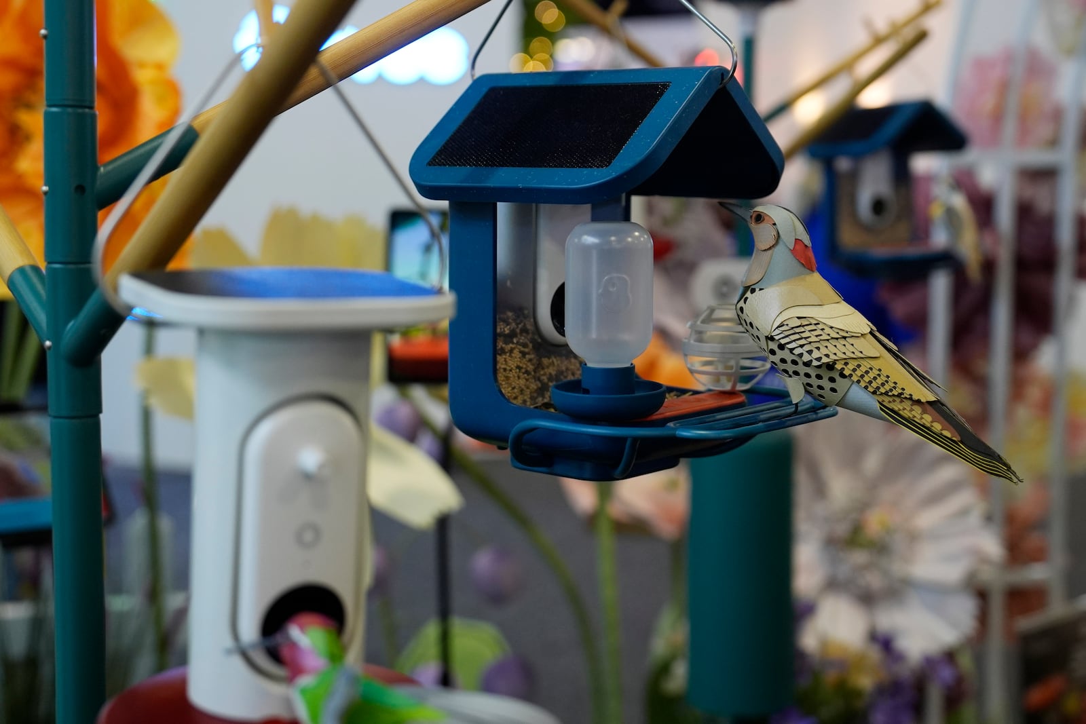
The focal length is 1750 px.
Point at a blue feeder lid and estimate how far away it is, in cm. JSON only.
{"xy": [600, 138], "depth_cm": 98.6}
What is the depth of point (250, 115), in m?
0.836
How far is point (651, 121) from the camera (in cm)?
97.4
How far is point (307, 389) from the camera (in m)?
0.850
